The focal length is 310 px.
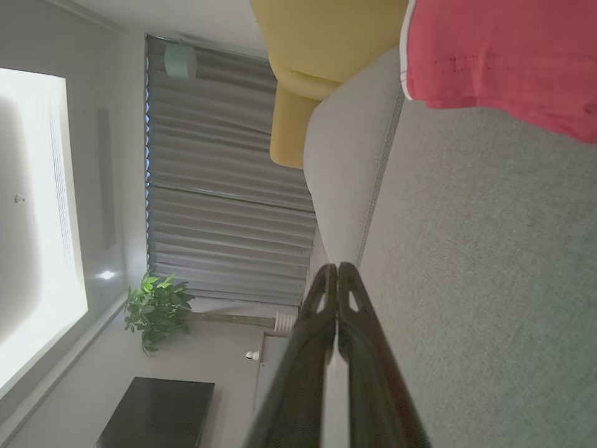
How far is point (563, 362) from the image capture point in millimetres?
112

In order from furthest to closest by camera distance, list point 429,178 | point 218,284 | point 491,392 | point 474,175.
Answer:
point 218,284
point 429,178
point 474,175
point 491,392

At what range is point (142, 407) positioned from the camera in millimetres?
2523

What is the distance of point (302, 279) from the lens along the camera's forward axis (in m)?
4.129

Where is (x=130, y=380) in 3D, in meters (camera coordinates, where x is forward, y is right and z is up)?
(2.851, -1.536, -1.432)

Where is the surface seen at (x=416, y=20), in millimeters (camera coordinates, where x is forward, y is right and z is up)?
(162, 63, 107)

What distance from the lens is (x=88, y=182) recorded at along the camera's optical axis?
3196 millimetres

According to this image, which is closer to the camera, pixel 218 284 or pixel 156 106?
pixel 156 106

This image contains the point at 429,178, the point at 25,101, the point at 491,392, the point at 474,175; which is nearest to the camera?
the point at 491,392

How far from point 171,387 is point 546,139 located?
3240mm

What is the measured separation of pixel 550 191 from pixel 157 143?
403.5 centimetres

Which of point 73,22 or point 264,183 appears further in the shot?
point 264,183

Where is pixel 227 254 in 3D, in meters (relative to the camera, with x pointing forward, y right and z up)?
(4.083, -0.902, -0.397)

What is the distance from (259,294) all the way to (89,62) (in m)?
3.006

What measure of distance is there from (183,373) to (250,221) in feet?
6.026

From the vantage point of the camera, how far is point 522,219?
14.8 cm

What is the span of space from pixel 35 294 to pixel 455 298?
3591 mm

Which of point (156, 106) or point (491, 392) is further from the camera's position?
point (156, 106)

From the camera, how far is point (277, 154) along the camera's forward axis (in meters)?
2.863

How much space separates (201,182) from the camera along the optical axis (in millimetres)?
3811

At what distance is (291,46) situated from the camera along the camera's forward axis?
38.33 inches

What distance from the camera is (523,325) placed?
134mm

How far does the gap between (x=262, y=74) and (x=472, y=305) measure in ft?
12.038
